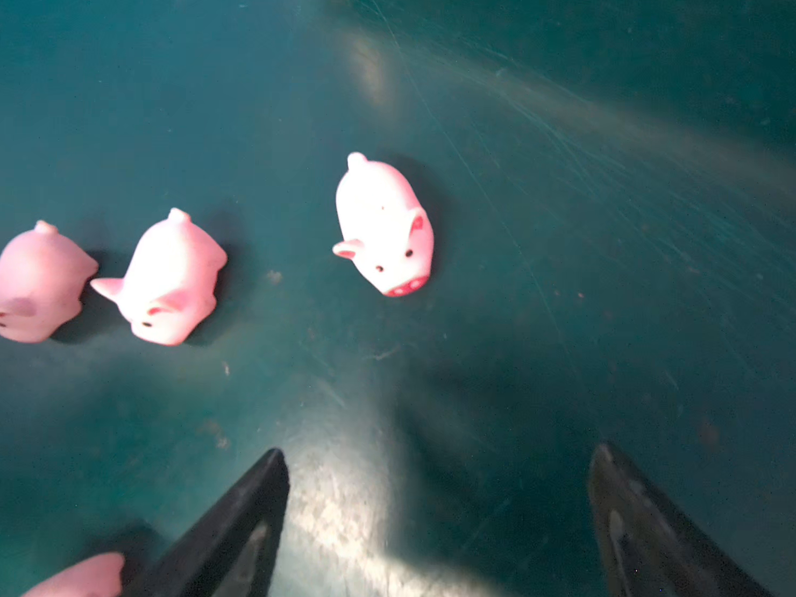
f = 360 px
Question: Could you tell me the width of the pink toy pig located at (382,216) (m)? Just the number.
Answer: 0.033

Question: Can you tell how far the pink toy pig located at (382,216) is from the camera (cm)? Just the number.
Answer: 12.4

